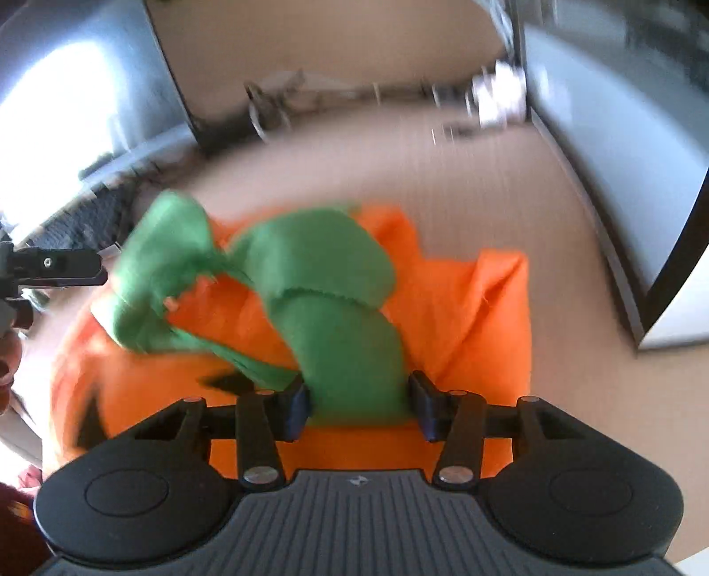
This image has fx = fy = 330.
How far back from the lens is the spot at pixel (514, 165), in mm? Approx. 278 mm
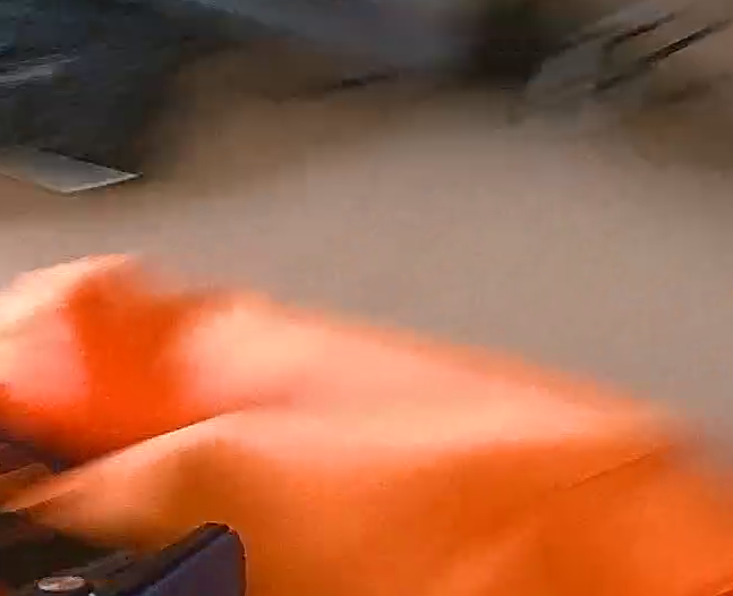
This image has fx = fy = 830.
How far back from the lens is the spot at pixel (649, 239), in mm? Approx. 424 mm
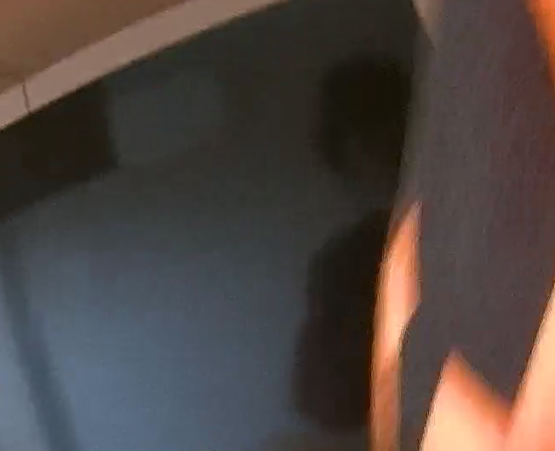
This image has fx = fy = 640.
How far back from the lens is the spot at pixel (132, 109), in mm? Approx. 423 mm
